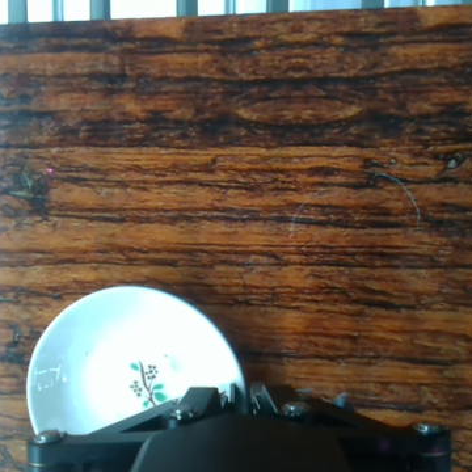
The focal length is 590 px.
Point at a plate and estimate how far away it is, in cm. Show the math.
Pixel: (131, 348)
Endpoints: (28, 380), (215, 329)
Span in the image = sqrt((215 - 28)^2 + (380 - 329)^2) = 194 px
Physical span: about 8.3 cm
Distance from the camera = focal length * physical span / span in the image = 590 * 8.3 / 194 = 25.2 cm
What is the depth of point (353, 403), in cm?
27.2
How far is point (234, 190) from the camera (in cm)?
26.8
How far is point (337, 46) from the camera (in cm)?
25.3
